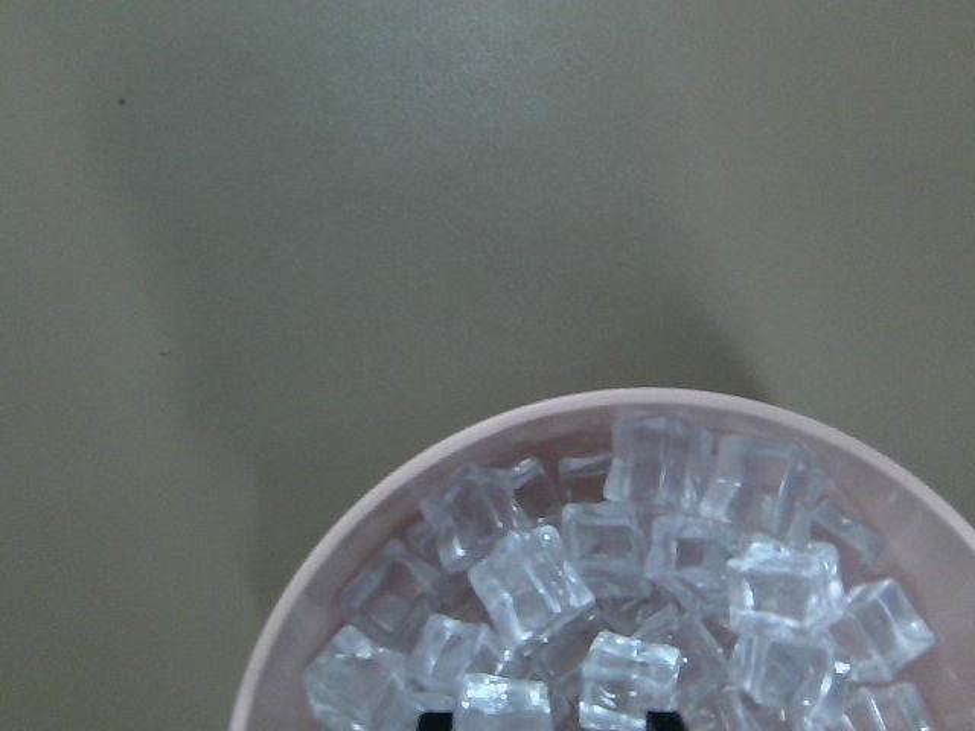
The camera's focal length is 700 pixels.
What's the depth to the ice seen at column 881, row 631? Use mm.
196 millimetres.
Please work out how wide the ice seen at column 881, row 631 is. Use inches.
0.9 inches.
